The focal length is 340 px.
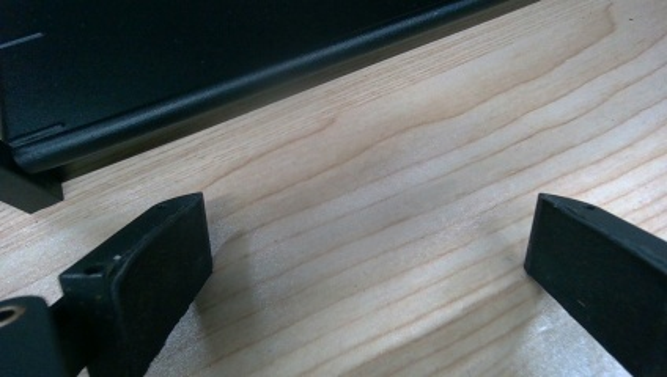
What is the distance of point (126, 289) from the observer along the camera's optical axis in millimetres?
61

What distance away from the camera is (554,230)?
78 millimetres

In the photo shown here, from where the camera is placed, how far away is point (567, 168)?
0.115 m

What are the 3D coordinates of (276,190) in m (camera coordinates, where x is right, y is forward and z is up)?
(-0.019, 0.113, -0.001)

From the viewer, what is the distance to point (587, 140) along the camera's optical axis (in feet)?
0.391

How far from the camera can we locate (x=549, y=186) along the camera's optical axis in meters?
0.115

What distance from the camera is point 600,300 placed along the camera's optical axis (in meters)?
0.069

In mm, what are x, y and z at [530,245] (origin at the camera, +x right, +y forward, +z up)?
(51, 87, -15)

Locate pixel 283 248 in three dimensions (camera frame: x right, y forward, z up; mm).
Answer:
(-15, 105, -19)

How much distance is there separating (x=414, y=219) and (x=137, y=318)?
79 millimetres

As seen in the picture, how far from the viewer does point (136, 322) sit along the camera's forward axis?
64 mm

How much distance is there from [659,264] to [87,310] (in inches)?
3.94

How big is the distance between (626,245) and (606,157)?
7.0 centimetres

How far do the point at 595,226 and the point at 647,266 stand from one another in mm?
11

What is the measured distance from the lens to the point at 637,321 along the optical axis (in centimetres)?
6.1

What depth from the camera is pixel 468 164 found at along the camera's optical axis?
0.116 m
